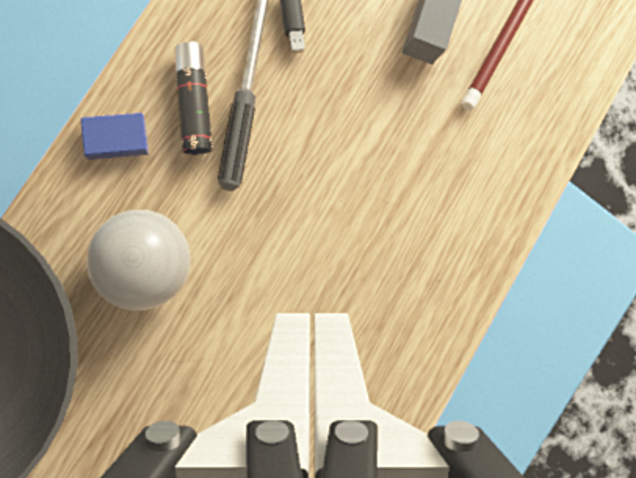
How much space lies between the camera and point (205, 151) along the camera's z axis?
0.39m

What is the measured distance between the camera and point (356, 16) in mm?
420

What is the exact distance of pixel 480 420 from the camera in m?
0.41

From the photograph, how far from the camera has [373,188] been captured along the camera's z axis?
0.41m

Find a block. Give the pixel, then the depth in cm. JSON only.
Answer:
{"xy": [115, 135], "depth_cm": 37.5}

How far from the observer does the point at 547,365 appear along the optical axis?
1.375 feet

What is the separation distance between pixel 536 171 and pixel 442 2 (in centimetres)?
12.7

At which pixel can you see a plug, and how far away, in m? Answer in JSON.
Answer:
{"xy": [293, 18], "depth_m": 0.400}

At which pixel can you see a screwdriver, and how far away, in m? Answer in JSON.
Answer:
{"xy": [245, 99], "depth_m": 0.389}

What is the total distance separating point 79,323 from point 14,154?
0.356 feet

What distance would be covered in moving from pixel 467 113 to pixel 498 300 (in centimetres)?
12.5

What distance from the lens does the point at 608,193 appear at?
1.10 meters

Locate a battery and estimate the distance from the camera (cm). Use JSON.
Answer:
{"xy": [193, 99], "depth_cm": 38.0}

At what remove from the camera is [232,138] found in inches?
15.20

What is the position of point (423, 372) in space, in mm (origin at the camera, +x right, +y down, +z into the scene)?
(68, 85, 405)

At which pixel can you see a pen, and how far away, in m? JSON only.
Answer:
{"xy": [502, 44], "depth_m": 0.424}

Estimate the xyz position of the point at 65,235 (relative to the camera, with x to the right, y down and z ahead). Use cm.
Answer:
(-15.2, -0.2, 37.8)

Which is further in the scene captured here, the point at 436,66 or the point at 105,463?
the point at 436,66

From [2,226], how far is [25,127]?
0.280 ft

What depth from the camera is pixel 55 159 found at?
0.38 m

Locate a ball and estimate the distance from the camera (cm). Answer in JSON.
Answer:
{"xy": [138, 260], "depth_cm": 32.9}
